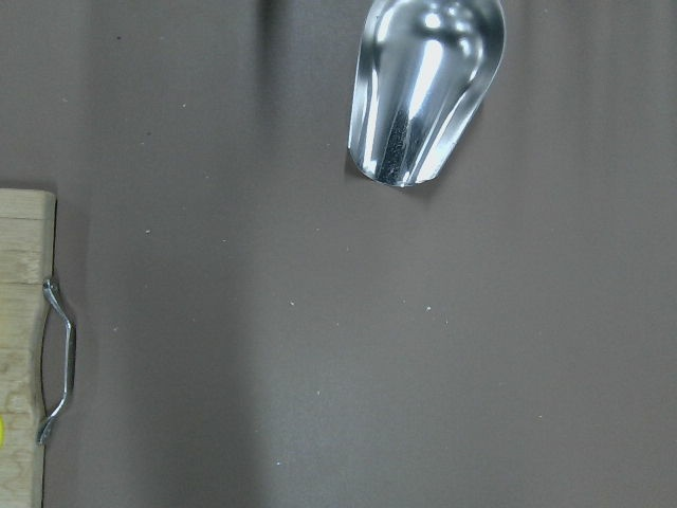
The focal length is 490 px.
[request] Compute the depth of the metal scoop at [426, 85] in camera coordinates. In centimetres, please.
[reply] 34.3 cm
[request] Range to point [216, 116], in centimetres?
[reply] 36.1 cm
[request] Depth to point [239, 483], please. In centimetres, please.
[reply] 36.0 cm
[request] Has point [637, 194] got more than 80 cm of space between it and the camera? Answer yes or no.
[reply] No
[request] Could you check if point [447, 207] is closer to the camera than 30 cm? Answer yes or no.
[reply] No
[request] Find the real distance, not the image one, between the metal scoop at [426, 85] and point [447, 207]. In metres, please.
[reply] 0.091 m
